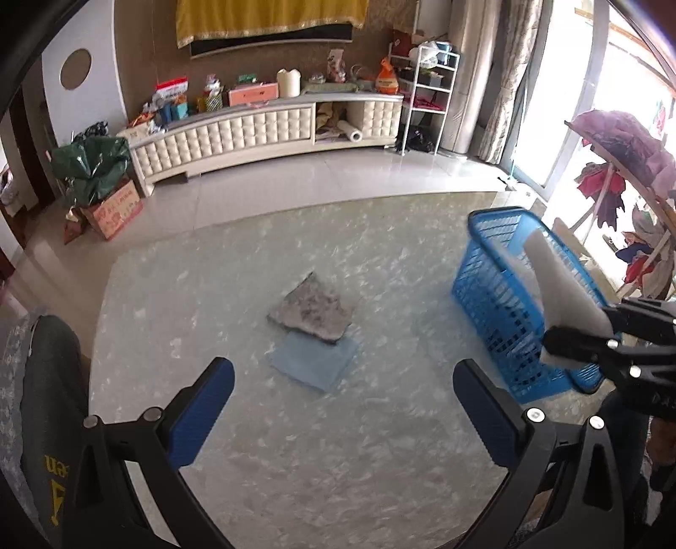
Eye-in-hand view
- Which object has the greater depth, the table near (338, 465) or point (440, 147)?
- It would be point (440, 147).
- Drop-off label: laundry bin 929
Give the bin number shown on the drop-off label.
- The bin number is 929.
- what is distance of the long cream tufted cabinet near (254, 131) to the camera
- Roughly 47.5 inches.
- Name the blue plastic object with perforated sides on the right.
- A basket
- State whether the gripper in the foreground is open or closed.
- Open
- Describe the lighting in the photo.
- Bright daylight comes in through the glass doors on the right and washes out the view outside.
